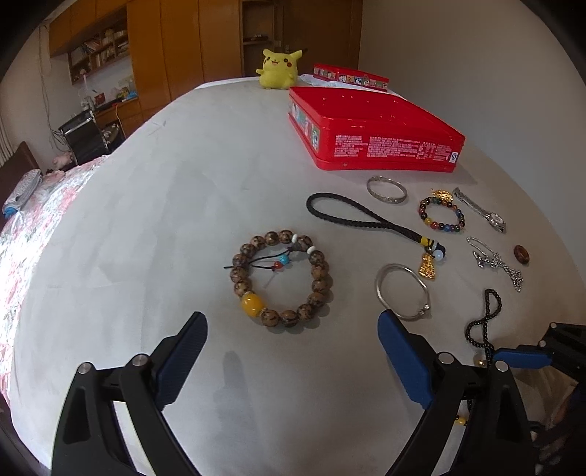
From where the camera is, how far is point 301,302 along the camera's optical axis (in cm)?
14.7

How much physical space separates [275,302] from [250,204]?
10.8 centimetres

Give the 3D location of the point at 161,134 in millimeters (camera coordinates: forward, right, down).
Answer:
(368, -276, -242)

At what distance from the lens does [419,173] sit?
10.70 inches

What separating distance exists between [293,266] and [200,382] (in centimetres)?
10.4

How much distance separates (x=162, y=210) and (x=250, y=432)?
8.62 inches

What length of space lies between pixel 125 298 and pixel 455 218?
34.5 cm

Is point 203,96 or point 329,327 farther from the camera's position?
point 203,96

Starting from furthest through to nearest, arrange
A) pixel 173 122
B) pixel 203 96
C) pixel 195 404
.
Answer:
pixel 203 96 → pixel 173 122 → pixel 195 404

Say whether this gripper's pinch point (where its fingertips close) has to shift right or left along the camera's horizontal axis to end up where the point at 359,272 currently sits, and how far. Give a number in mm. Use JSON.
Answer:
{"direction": "right", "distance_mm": 51}

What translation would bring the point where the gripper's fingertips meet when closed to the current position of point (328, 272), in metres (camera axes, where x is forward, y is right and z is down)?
(0.033, 0.027, -0.018)

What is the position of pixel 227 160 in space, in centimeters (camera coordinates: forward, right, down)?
(27.3, -8.7, -11.8)

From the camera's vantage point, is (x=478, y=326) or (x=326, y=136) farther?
(x=326, y=136)

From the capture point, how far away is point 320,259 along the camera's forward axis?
161 mm

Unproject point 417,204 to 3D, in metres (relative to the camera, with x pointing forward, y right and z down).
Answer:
(0.223, 0.142, -0.050)

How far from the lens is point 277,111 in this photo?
41.8cm

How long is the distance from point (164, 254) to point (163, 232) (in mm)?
30

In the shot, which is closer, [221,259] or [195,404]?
[195,404]

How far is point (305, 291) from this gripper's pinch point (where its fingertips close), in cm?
2.5

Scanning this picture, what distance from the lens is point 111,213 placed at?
0.691 feet

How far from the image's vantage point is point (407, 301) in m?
0.148

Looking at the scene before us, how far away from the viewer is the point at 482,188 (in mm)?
270

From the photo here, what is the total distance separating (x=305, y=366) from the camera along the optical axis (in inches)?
4.75

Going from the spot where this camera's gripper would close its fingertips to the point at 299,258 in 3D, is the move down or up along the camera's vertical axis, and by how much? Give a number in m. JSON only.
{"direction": "up", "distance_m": 0.028}

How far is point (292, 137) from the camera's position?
320mm

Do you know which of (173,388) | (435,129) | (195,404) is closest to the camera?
(173,388)

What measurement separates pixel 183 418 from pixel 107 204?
278mm
